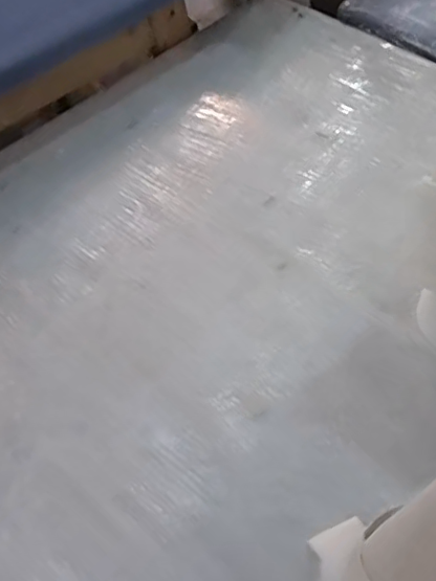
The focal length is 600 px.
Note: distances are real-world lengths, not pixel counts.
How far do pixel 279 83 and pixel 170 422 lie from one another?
2.162 ft

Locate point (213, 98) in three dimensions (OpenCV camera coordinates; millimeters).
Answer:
(-6, -347, 1072)

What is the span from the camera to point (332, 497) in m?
0.663

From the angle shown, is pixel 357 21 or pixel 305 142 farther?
pixel 357 21

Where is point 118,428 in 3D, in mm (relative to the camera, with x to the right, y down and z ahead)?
(-114, 164, 758)

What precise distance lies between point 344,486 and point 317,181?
0.477 metres

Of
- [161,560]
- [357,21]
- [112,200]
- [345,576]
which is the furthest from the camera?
[357,21]

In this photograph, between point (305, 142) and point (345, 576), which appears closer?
point (345, 576)

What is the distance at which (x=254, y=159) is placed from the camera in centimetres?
99.3

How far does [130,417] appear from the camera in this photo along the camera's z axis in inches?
30.13

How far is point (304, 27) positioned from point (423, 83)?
0.979 ft

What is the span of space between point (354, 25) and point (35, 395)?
902mm

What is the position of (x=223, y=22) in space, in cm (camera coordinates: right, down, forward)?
(1.4, -54.5, 119.3)

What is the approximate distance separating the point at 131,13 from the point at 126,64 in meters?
0.094

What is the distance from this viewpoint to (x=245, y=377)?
76.7cm

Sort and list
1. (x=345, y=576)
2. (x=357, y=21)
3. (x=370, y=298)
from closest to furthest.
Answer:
(x=345, y=576)
(x=370, y=298)
(x=357, y=21)

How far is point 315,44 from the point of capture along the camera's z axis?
113.3 cm

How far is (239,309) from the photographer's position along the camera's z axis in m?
0.825

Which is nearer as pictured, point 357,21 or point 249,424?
point 249,424

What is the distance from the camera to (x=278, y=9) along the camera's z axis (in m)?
1.213

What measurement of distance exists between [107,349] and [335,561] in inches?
15.62

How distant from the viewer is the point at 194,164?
1.002 meters

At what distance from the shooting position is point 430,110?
0.971m
